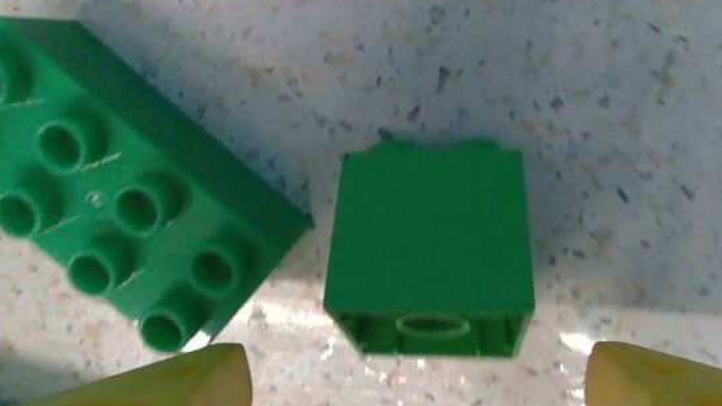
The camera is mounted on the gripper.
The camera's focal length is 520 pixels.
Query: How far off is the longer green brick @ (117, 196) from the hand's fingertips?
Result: The separation between the fingertips and the longer green brick @ (117, 196) measures 6.0 centimeters.
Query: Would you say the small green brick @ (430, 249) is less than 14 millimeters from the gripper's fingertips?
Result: no
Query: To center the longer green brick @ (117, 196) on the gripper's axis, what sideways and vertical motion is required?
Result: To center the longer green brick @ (117, 196) on the tool axis, the gripper moves 5.1 centimeters to the left and 3.1 centimeters up.
